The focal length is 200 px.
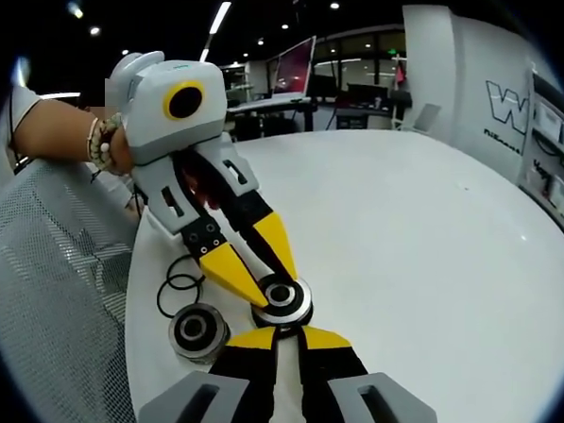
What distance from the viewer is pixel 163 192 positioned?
0.12m

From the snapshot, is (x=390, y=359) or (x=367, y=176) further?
(x=367, y=176)

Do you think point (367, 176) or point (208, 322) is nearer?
point (208, 322)

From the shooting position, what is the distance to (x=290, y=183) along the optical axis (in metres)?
0.30

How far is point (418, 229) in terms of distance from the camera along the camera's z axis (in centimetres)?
19.8

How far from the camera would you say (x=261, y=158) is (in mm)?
413

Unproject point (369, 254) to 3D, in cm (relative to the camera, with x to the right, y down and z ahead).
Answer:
(8.3, 4.0, 17.4)

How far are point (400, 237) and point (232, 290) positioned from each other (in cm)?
17.8

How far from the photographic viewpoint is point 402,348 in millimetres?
95

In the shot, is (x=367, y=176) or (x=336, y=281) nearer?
(x=336, y=281)

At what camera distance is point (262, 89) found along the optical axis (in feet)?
15.63

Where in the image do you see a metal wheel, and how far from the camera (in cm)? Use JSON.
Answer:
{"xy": [282, 296], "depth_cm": 12.2}

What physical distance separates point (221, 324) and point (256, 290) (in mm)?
33

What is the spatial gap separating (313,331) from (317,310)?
4.2cm

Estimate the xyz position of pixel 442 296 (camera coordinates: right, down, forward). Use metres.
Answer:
(0.142, 0.072, 0.122)

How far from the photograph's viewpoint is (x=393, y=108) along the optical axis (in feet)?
6.21

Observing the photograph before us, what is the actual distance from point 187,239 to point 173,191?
3.4cm

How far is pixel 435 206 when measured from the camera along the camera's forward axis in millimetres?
239
